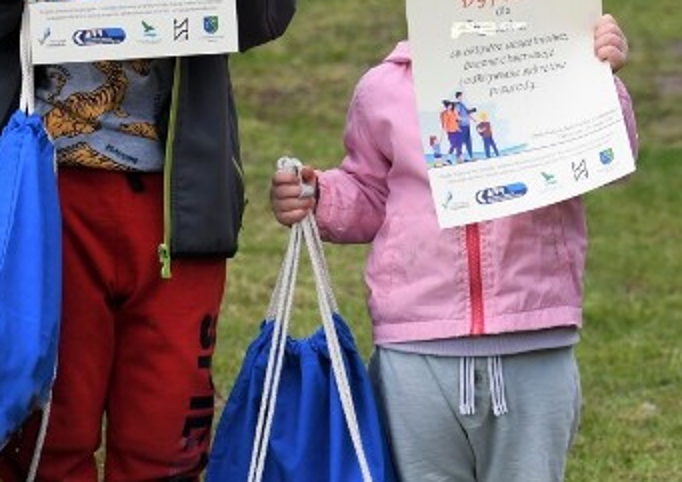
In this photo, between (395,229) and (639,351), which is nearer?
(395,229)

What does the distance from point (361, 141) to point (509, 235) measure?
293mm

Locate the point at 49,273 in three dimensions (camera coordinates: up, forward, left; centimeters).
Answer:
(-4, 341, 42)

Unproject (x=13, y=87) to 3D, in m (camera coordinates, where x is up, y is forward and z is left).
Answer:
(0.23, 3.59, 0.49)

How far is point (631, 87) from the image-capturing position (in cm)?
982

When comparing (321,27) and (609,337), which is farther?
(321,27)

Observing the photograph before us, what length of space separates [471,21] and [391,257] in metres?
0.39

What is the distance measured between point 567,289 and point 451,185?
264 millimetres

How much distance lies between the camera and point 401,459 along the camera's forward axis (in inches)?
144

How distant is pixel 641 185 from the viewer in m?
8.46

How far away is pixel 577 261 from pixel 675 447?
77.7 inches

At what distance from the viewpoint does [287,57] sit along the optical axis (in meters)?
10.7

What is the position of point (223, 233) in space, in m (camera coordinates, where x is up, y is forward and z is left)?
(0.01, 3.63, 0.18)

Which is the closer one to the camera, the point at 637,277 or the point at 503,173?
the point at 503,173

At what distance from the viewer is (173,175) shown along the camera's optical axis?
11.8 ft

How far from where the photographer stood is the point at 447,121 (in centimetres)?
357

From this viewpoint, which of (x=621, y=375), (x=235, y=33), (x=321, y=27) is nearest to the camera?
(x=235, y=33)

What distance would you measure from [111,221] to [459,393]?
0.59m

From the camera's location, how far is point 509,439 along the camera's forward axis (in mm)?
3629

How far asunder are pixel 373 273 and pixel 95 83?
52cm

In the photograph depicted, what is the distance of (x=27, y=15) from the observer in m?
3.49

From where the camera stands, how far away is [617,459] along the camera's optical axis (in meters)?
5.45

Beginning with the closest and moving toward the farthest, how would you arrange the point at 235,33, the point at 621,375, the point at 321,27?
the point at 235,33
the point at 621,375
the point at 321,27
